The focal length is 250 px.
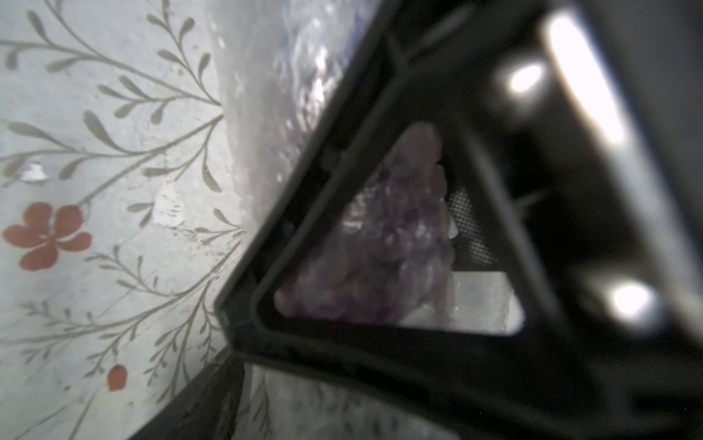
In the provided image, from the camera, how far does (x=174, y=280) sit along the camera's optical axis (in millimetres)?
89

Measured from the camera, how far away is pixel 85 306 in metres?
0.077

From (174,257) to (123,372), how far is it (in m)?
0.038

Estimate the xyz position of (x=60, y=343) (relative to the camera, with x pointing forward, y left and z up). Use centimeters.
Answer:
(7.5, 8.5, -3.6)

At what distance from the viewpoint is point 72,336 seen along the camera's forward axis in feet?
0.249

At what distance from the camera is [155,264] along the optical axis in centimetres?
8.6

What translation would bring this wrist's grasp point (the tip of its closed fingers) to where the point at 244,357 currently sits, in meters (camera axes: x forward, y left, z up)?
(-0.029, 0.026, 0.015)

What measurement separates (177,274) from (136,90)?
59 mm

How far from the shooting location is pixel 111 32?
77 mm

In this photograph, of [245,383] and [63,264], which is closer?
[63,264]

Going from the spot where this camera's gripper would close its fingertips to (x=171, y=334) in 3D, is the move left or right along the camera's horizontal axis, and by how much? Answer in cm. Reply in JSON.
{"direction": "left", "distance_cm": 6.2}

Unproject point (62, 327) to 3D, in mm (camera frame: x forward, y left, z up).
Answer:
(75, 84, -32)

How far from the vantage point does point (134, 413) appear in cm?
8.5

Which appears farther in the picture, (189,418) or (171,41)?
(171,41)

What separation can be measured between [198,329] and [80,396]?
0.114 feet

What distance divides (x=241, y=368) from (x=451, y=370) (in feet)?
0.274

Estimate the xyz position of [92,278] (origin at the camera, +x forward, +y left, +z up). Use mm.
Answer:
(78, 78, -18)

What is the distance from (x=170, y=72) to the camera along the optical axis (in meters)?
0.085

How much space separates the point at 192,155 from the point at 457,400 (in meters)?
0.101

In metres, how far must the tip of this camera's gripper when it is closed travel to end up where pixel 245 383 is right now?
0.040

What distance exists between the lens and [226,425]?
8.3 centimetres

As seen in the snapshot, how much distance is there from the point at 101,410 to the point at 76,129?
0.275 ft

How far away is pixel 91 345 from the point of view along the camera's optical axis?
0.078 meters
